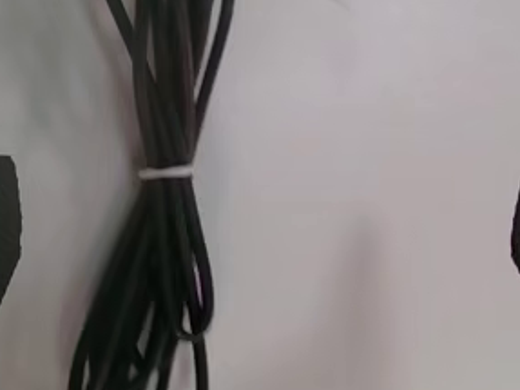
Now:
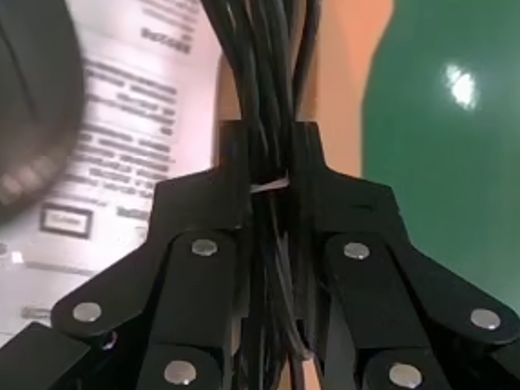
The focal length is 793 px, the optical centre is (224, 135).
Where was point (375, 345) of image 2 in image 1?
on the gripper
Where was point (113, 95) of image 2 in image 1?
out of view
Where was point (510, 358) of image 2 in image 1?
on the gripper
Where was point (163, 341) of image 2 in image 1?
on the gripper
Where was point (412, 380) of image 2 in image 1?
on the gripper
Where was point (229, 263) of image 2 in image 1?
on the gripper
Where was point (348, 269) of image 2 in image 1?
on the gripper
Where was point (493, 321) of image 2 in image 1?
on the gripper
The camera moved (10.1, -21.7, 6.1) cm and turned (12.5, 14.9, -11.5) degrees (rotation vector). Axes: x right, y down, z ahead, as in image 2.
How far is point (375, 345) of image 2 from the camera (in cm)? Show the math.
Same point in image 1: it moves with the camera, so can't triangulate
Depth: about 9.4 cm
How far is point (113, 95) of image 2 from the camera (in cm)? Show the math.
Same point in image 1: out of view, so can't triangulate
Depth: about 29.0 cm
